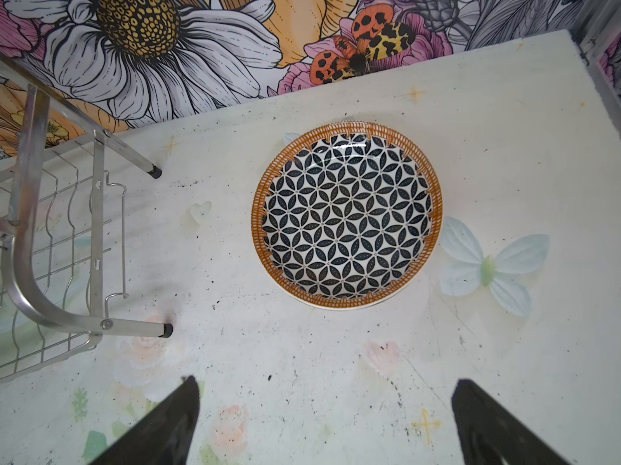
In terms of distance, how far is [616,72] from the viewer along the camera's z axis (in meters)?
0.34

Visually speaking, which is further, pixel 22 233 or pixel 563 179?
pixel 563 179

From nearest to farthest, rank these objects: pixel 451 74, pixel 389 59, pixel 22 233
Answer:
pixel 22 233 → pixel 451 74 → pixel 389 59

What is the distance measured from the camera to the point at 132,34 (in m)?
0.36

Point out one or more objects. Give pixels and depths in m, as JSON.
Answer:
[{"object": "patterned plate", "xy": [346, 213], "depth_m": 0.304}]

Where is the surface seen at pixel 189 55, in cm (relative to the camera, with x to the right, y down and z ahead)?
(-16.4, -22.5, 38.0)

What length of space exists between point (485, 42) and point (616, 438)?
0.46 m

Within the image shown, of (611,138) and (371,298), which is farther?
(611,138)

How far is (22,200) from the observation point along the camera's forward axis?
0.763 feet

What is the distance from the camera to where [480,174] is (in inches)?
11.73

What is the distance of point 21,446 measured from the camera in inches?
12.80

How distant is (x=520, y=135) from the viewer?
0.30 m

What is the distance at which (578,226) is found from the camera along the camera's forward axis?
0.25 m

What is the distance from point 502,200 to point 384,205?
13.2cm

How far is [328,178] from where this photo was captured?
1.071 feet

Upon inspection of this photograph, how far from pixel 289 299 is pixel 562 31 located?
0.48 m

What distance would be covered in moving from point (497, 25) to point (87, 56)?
21.80 inches

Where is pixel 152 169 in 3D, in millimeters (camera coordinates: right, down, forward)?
(-235, -87, 413)
